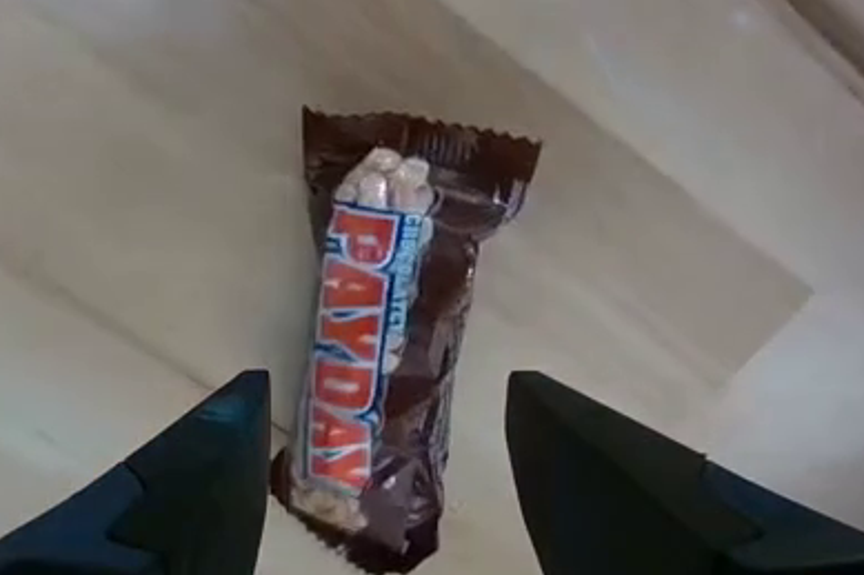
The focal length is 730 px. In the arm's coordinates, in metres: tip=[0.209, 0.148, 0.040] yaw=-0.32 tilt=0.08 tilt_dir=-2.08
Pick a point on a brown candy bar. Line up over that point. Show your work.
Brown candy bar: pixel (387, 336)
Spot straight below the gripper: (398, 331)
Offset right in the image ≈ -0.002 m
Offset up in the image ≈ -0.002 m
Image right, in the arm's axes = (cos(yaw), sin(yaw)) = (cos(-0.32), sin(-0.32)) = (0.949, -0.315)
Image up, in the arm's axes = (-sin(yaw), cos(yaw)) = (0.315, 0.949)
Move = offset right * image right + offset up * image up = -0.002 * (0.949, -0.315) + (-0.002) * (0.315, 0.949) = (-0.003, -0.001) m
Goal = tip + move = (0.209, 0.148) + (-0.003, -0.001) = (0.206, 0.147) m
Length of the move = sqrt((-0.003)^2 + (-0.001)^2) = 0.003 m
Lined up before moving (within 0.02 m)? 0.003 < 0.02, so yes
